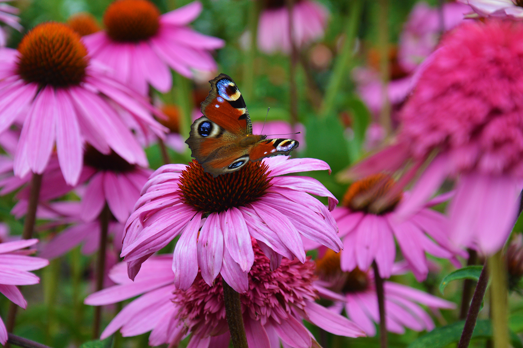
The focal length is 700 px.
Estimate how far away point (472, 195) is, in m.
0.199
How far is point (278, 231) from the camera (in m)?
0.242
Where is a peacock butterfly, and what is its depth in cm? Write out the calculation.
Position in the image: (229, 132)
Endpoints: (205, 100), (252, 160)
Apparent span = sqrt((252 - 205)**2 + (160 - 100)**2) = 76 px
Actual span ~ 3.3 cm
Depth = focal length * actual span / apparent span = 700 * 3.3 / 76 = 30.4 cm
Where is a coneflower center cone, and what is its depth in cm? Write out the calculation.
Position in the image: (223, 187)
Endpoints: (181, 191), (269, 182)
Apparent span = sqrt((269 - 181)**2 + (191 - 182)**2) = 88 px
Actual span ~ 3.3 cm
Depth = focal length * actual span / apparent span = 700 * 3.3 / 88 = 26.2 cm
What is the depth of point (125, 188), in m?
0.360
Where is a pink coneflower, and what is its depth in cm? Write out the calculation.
Position in the image: (208, 309)
Endpoints: (87, 302), (358, 327)
Apparent span = sqrt((358 - 87)**2 + (327 - 302)**2) = 272 px
Actual span ~ 10.4 cm
Depth = focal length * actual span / apparent span = 700 * 10.4 / 272 = 26.8 cm
